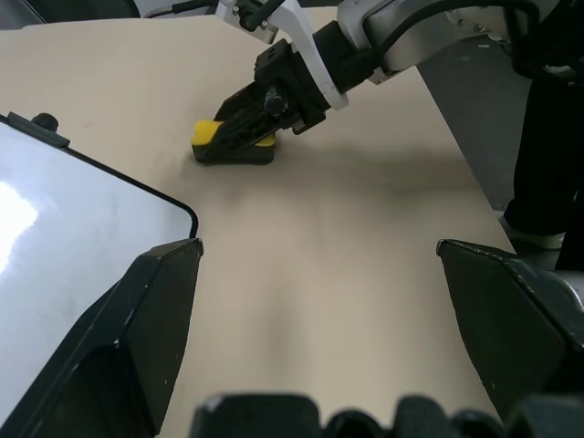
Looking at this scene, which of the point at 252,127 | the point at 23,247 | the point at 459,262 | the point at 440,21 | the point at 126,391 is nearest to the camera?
the point at 126,391

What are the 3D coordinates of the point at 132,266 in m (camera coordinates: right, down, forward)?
(-0.033, 0.009, 0.073)

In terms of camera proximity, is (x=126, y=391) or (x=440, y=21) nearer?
(x=126, y=391)

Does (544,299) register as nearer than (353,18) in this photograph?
Yes

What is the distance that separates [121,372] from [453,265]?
82 millimetres

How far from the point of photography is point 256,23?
9.27 inches

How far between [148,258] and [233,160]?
0.801 feet

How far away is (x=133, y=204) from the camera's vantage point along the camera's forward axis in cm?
23.9

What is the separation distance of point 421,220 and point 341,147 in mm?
101

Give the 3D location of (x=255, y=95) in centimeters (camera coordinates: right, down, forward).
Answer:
(-2.9, -10.2, 29.2)

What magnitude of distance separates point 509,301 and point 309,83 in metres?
0.22

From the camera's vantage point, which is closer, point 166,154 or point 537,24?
point 537,24

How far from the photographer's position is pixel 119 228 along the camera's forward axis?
22.3 centimetres

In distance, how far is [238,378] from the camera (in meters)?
0.20

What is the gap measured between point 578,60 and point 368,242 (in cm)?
17.3

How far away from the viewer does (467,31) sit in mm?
230

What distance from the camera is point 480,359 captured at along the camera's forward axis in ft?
0.27

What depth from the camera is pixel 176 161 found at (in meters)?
0.32

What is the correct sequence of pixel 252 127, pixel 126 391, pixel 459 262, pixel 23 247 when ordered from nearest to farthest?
pixel 126 391 → pixel 459 262 → pixel 23 247 → pixel 252 127

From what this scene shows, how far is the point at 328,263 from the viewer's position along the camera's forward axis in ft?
0.80

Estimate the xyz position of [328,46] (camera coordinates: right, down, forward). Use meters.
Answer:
(0.025, -0.120, 0.245)

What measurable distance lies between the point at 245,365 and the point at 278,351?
0.065 feet

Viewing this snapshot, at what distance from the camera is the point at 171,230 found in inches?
9.69
